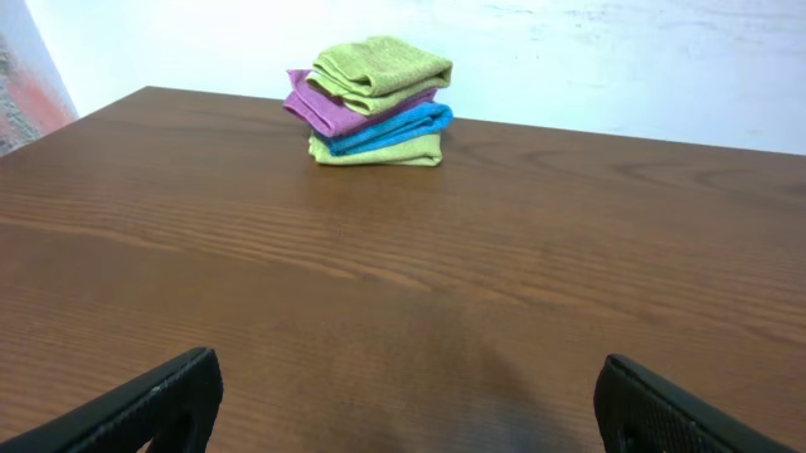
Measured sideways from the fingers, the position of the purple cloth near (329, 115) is 8.3 cm to the left.
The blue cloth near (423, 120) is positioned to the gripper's right.
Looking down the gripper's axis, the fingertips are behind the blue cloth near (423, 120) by 41.6 cm.
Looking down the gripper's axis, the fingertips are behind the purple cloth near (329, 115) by 37.7 cm.
